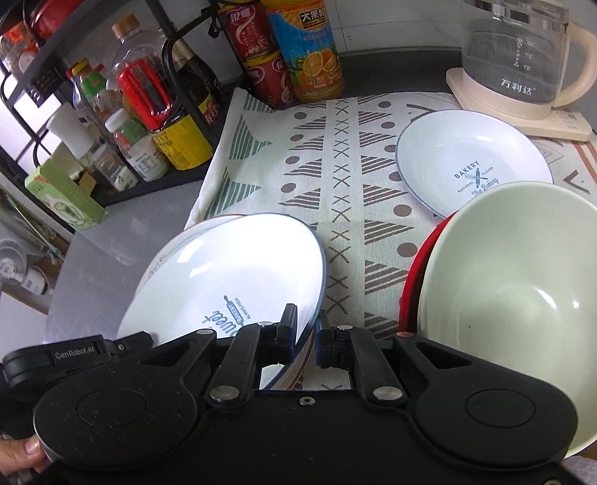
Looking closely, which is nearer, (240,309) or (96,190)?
(240,309)

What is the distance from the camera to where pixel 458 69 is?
318 mm

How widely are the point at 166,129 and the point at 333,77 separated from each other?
0.236 m

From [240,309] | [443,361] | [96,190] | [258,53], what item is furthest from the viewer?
[96,190]

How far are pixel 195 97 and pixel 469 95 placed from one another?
0.345m

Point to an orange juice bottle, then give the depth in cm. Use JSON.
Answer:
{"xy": [306, 49], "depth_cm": 29.5}

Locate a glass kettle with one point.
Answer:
[522,52]

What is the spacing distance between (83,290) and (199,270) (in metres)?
0.304

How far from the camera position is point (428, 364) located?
6.5 centimetres

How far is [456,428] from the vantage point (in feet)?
0.132

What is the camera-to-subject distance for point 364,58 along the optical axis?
362 millimetres

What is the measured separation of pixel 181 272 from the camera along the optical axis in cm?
21.0

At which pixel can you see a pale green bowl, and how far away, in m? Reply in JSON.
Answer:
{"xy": [511, 283], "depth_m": 0.153}

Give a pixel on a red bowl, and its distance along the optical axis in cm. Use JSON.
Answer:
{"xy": [414, 283], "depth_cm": 13.8}

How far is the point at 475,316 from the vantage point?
0.507ft

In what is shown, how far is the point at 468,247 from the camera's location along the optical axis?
136mm

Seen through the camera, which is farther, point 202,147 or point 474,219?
point 202,147

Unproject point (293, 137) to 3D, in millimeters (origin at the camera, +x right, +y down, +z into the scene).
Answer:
(-18, -143, 347)

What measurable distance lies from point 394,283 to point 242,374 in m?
0.178

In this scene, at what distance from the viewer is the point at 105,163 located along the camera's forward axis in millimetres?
343

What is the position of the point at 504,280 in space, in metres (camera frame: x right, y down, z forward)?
(0.134, 0.023, 0.154)

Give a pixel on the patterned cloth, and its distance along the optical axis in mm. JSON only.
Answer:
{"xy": [335, 157], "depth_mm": 306}
